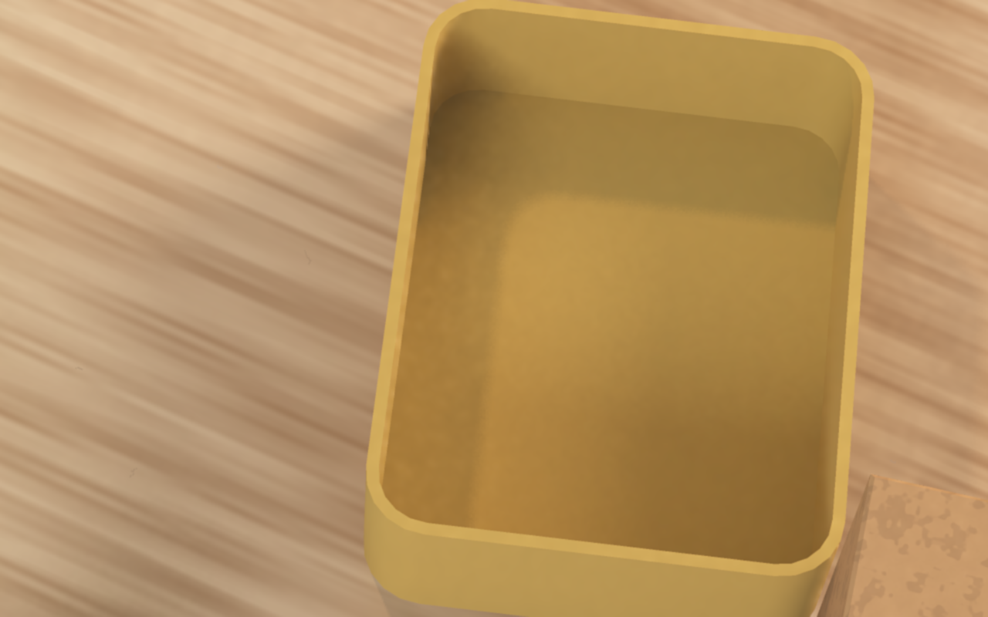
Operator: Guess how far the tray near [620, 318] is from the lens.
[A] 15.9 inches [B] 46.5 inches [C] 27.2 inches [D] 9.3 inches
Robot: [C] 27.2 inches
Operator: How far does the spot at [820, 170] lie from the point of view of this shot?
[A] 27.9 inches [B] 18.8 inches [C] 12.7 inches
Robot: [A] 27.9 inches
Operator: distance from camera to the spot at [544, 478]?
[A] 13.0 inches [B] 26.6 inches
Robot: [B] 26.6 inches
Operator: Range to the spot at [215, 267]?
[A] 19.4 inches [B] 27.4 inches
Robot: [B] 27.4 inches
Operator: For this image, determine the depth of the spot at [106, 41].
[A] 229.1 inches [B] 28.2 inches [C] 56.7 inches [D] 114.0 inches
Robot: [B] 28.2 inches
Operator: How far away does the spot at [707, 217] sit from the point where this was shot?
[A] 14.6 inches [B] 27.6 inches
Robot: [B] 27.6 inches
